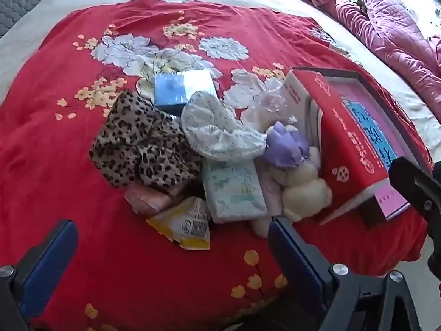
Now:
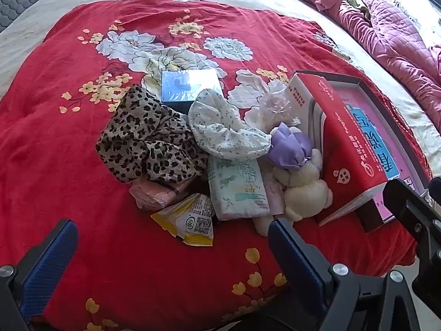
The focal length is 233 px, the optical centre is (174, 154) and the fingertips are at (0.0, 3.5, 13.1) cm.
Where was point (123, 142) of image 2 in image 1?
[115, 148]
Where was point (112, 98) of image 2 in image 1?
[107, 103]
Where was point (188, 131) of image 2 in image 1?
[181, 134]
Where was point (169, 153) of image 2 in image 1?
[162, 157]
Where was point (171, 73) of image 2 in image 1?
[165, 76]
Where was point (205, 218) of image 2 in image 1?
[201, 222]
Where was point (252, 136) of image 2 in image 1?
[246, 137]
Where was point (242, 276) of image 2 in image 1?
[241, 279]
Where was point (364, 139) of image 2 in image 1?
[363, 135]
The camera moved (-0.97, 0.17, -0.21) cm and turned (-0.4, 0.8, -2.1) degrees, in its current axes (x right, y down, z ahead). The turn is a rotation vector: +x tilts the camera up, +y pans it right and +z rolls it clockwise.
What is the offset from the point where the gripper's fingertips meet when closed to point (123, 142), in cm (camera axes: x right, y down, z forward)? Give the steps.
In image 1: (115, 148)
Lens distortion: too large to triangulate
Estimated depth ~ 21.3 cm
Right of the camera = (x - centre x) * depth / focal length = (123 - 174) * 21.3 / 233 = -4.7 cm
Down from the camera = (y - centre y) * depth / focal length = (142 - 154) * 21.3 / 233 = -1.1 cm
Offset = (right, down, depth) - fingertips = (-4.7, -1.1, 21.3) - (0.0, 3.5, 13.1) = (-4.7, -4.6, 8.2) cm
Between the fingers? no
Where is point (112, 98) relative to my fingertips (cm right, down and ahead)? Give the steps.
In image 1: (107, 103)
Lens distortion: small
With the camera's turn undone = (107, 103) rotated by (0.4, -0.8, 2.1) degrees = (105, 99)
Parallax in x = 105 - 112 = -7 px, too small to triangulate
Estimated depth ~ 34.0 cm
Right of the camera ~ -9.5 cm
Down from the camera ~ -8.5 cm
Offset = (right, down, depth) - fingertips = (-9.5, -8.5, 34.0) - (0.0, 3.5, 13.1) = (-9.5, -12.0, 20.9) cm
Between the fingers? no
